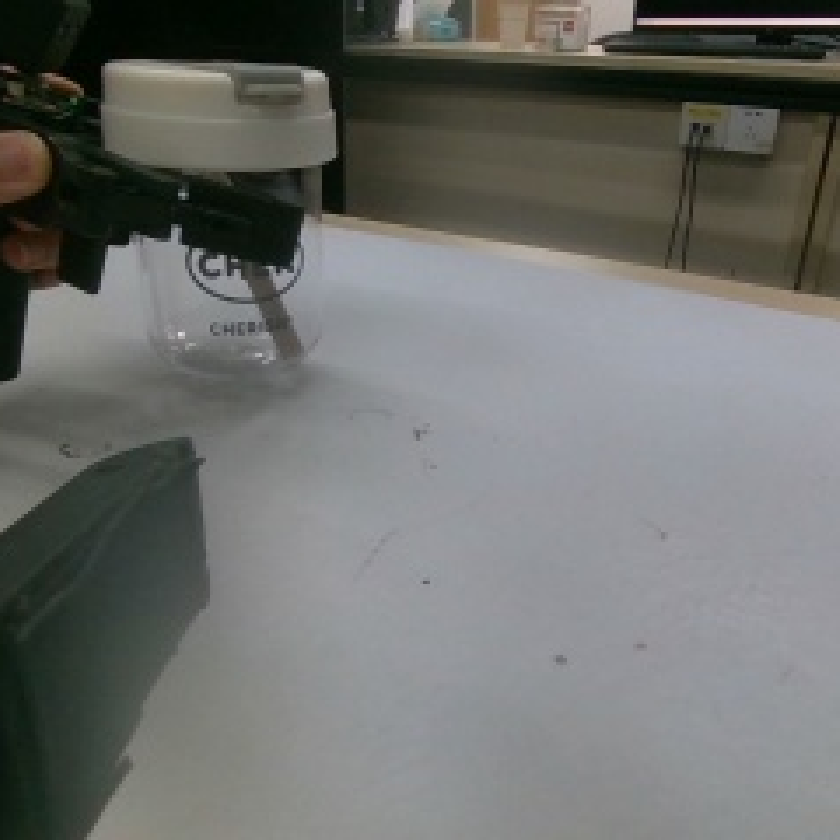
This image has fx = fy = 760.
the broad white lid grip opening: 1.4 in
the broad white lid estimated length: 3.1 in
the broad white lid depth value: 10.2 in
